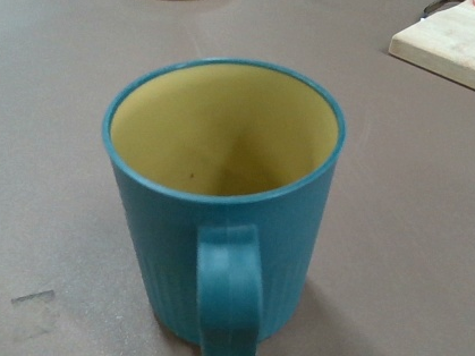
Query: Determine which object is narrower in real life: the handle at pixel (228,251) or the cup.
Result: the handle
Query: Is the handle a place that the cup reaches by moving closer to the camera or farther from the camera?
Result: closer
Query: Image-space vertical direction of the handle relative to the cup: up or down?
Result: down
